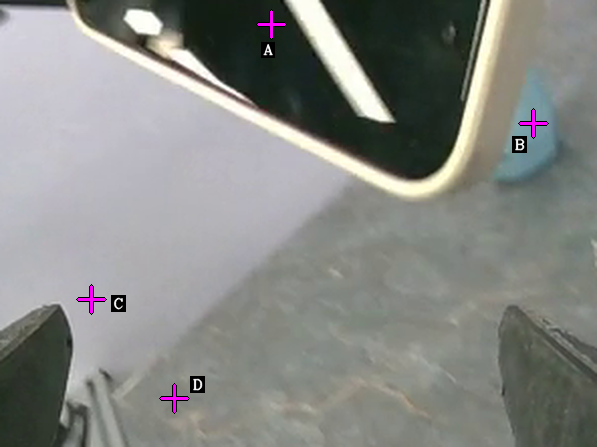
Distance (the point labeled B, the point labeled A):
44.3 cm
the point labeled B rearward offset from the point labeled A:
40.6 cm
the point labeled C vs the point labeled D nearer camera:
The point labeled D
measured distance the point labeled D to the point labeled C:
18.8 cm
